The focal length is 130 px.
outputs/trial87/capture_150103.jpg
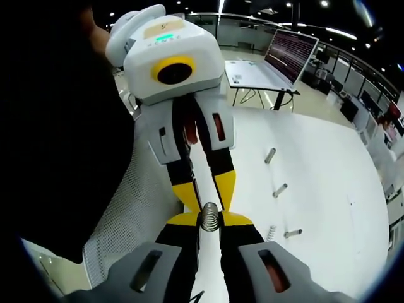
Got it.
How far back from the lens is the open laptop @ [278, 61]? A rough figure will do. Roughly 43 centimeters.
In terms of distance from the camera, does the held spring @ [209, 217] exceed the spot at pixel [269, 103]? No.
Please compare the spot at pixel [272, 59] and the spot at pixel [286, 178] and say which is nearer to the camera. The spot at pixel [286, 178], it seems.
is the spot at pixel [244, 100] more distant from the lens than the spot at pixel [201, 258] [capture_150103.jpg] Yes.
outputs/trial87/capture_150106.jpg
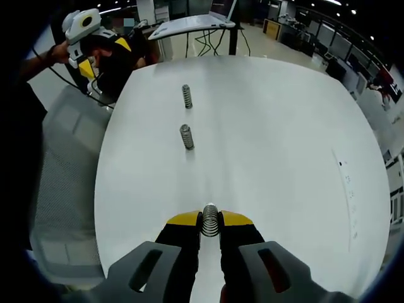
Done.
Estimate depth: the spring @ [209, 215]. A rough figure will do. Depth: 11 centimeters.
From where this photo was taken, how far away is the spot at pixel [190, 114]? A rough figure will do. Looks like 27 centimeters.
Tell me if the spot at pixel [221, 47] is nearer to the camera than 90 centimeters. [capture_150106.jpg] No.
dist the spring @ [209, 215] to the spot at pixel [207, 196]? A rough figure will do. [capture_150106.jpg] Somewhere around 9 centimeters.
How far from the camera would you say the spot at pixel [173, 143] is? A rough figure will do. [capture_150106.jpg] That's 24 centimeters.
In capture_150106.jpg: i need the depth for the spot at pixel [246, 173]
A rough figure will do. Close to 21 centimeters.
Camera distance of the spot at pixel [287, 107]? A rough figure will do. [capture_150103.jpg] It's roughly 197 centimeters from the lens.
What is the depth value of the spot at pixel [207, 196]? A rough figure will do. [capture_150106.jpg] It's 20 centimeters away.
